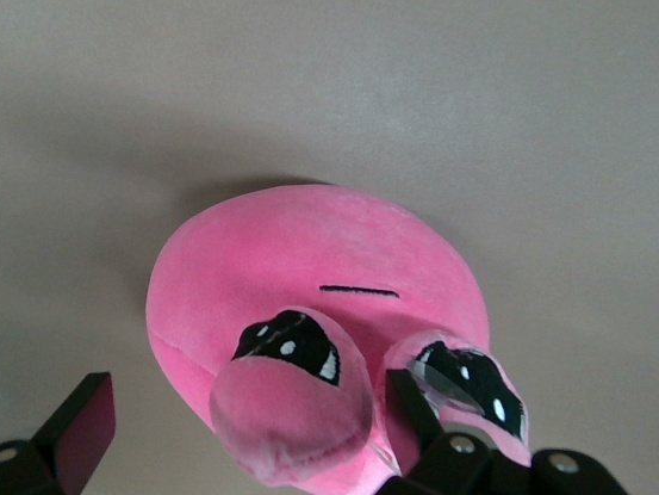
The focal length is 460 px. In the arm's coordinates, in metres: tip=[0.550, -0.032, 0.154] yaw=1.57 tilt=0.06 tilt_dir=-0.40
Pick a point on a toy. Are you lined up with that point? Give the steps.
Toy: pixel (315, 267)
Going straight down, the gripper lands at: (250, 378)
Gap right in the picture ≈ 0.026 m
Gap up in the picture ≈ 0.027 m
Picture right, in the arm's axes = (cos(yaw), sin(yaw)) = (cos(1.57), sin(1.57)) = (0.001, 1.000)
Picture up, in the arm's axes = (-sin(yaw), cos(yaw)) = (-1.000, 0.001)
Move = gap right × picture right + gap up × picture up = 0.026 × (0.001, 1.000) + 0.027 × (-1.000, 0.001) = (-0.027, 0.026) m
Target = tip + move = (0.550, -0.032) + (-0.027, 0.026) = (0.523, -0.006) m
Length of the move = √((-0.027)² + 0.026²) = 0.037 m
Lined up (within 0.02 m)? 0.037 ≥ 0.02, so no
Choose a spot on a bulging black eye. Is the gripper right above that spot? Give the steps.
Bulging black eye: pixel (466, 378)
Going straight down, the gripper lands at: (250, 378)
Gap right in the picture ≈ 0.071 m
Gap up in the picture ≈ 0.008 m
Picture right, in the arm's axes = (cos(yaw), sin(yaw)) = (cos(1.57), sin(1.57)) = (0.001, 1.000)
Picture up, in the arm's axes = (-sin(yaw), cos(yaw)) = (-1.000, 0.001)
Move = gap right × picture right + gap up × picture up = 0.071 × (0.001, 1.000) + 0.008 × (-1.000, 0.001) = (-0.008, 0.071) m
Target = tip + move = (0.550, -0.032) + (-0.008, 0.071) = (0.542, 0.039) m
Length of the move = √((-0.008)² + 0.071²) = 0.071 m
Lined up (within 0.02 m)? 0.071 ≥ 0.02, so no
